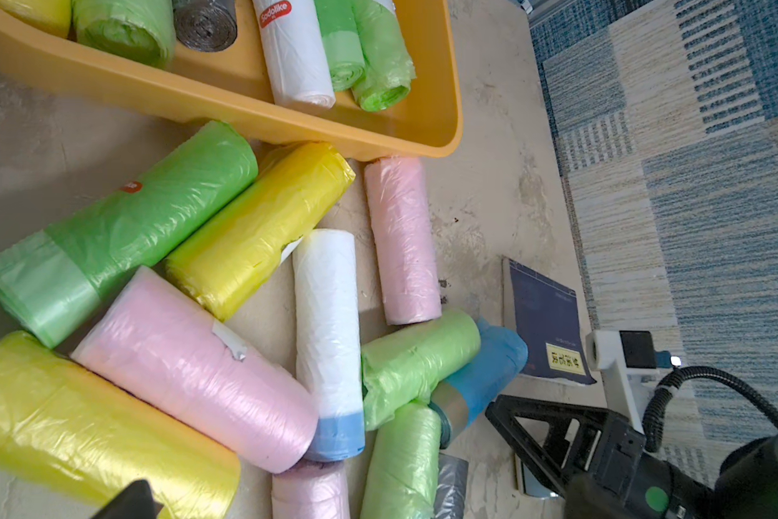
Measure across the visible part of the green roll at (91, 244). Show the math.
True span ~ 14.0 cm
Endpoints: (9, 313), (232, 129)
Span in pixels = sqrt((232 - 9)**2 + (313 - 129)**2) = 289 px
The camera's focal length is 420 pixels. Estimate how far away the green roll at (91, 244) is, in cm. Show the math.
Distance = focal length * true span / span in pixels = 420 * 14.0 / 289 = 20.3 cm
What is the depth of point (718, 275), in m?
0.583
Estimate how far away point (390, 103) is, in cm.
38.7
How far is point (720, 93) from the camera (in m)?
0.570
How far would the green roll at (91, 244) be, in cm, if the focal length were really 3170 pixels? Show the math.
Distance = focal length * true span / span in pixels = 3170 * 14.0 / 289 = 153.6 cm
